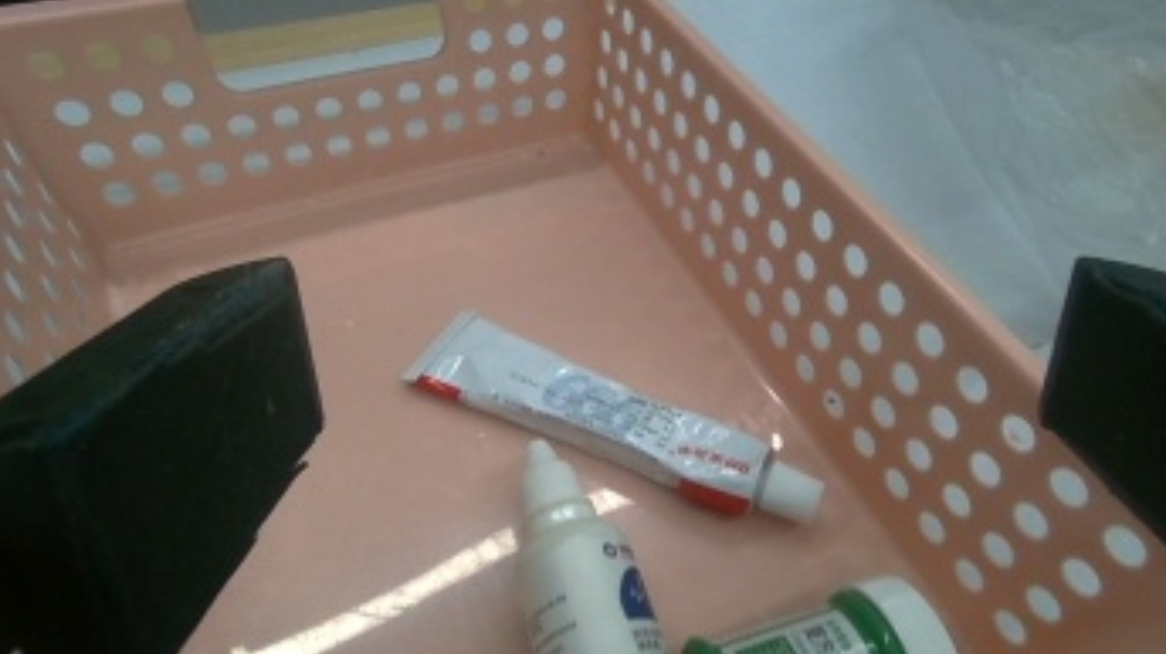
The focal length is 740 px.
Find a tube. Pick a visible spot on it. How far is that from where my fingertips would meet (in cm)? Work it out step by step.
Where the fingertips would meet: pixel (677, 297), depth ≈ 10.8 cm
Tube: pixel (605, 421), depth ≈ 22.0 cm
Ahead = object depth − fingertip depth = 22.0 − 10.8 = 11.2 cm
Right of the fingertips ≈ -1.6 cm
Down from the fingertips ≈ 3.2 cm
Straight-line distance = √(ahead² + right² + down²) = √(11.2² + (-1.6)² + 3.2²) = 11.8 cm
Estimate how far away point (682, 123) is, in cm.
25.8
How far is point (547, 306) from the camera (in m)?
0.27
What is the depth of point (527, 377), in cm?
23.1
